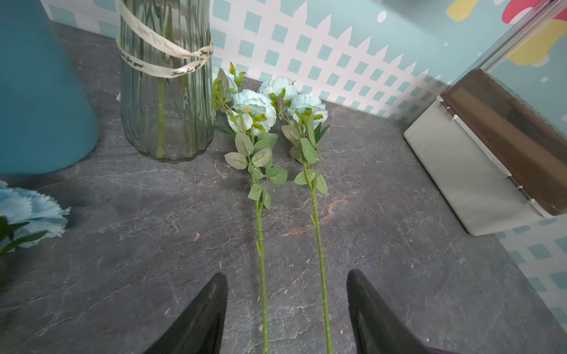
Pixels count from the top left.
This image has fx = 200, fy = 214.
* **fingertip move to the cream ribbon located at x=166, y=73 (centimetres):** 10.3 to the left, 8.2 up, 12.5 forward
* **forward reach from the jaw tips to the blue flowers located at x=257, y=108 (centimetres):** 24.9
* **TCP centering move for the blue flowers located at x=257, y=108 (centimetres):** 4.4 to the left, 3.3 up
